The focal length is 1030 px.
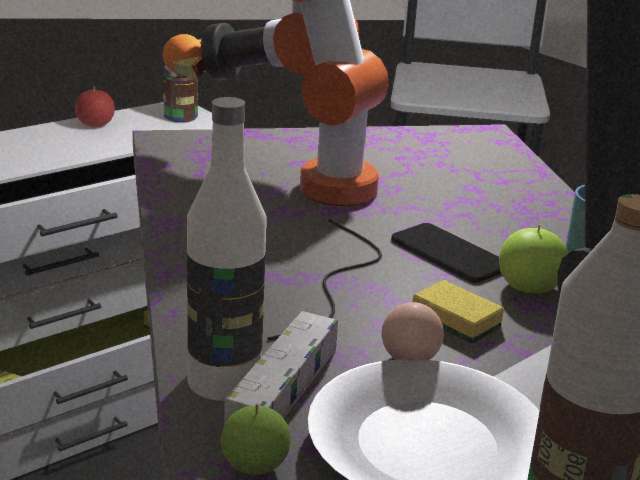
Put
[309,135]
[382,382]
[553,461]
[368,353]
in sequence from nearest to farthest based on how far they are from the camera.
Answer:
1. [553,461]
2. [382,382]
3. [368,353]
4. [309,135]

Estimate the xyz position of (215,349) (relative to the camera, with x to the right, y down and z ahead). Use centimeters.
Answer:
(-10.2, 10.7, 101.2)

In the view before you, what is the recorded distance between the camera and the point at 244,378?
1006 mm

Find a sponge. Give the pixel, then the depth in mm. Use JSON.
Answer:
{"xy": [461, 310], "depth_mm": 1176}

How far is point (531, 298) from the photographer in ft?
4.152

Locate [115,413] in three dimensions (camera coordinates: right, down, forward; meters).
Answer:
(-0.423, 0.359, 2.137)

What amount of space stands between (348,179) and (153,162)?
1.048 feet

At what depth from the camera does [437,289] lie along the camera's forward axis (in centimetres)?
121.8

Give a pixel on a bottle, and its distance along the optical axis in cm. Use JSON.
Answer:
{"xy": [225, 263], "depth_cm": 97.0}

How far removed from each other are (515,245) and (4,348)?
1170mm

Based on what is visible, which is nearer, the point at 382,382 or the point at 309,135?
the point at 382,382

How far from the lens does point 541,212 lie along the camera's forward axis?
1502 mm

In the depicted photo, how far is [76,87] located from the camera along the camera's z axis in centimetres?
425.4

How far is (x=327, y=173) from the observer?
58.68 inches

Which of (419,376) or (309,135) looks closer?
(419,376)

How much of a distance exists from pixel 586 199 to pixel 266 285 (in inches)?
17.55

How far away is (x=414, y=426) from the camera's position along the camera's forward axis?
100.8 centimetres

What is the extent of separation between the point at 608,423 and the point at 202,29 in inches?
182.14

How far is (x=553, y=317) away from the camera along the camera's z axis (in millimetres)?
1226
